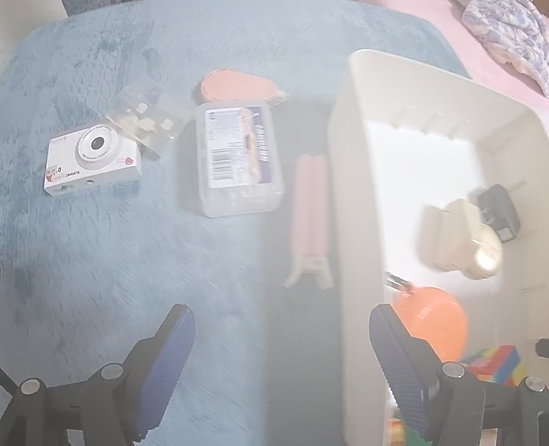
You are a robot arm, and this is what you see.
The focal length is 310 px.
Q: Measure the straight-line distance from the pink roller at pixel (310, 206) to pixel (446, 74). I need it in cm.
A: 17.2 cm
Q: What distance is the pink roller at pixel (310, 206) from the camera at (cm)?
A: 22.9 cm
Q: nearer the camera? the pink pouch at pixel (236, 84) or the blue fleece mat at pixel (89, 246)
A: The blue fleece mat
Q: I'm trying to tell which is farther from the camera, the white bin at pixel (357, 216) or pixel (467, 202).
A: Pixel (467, 202)
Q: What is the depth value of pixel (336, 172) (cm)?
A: 24.6 cm
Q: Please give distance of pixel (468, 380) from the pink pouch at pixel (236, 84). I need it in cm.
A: 27.7 cm
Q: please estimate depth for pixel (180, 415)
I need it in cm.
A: 18.4 cm
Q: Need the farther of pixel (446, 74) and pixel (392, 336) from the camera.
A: Pixel (446, 74)
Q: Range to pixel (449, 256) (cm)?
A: 23.0 cm
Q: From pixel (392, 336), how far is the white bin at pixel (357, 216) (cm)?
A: 11.4 cm
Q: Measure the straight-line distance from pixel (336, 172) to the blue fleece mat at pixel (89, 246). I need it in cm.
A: 21.0 cm
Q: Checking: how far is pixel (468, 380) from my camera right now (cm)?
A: 6.2 cm
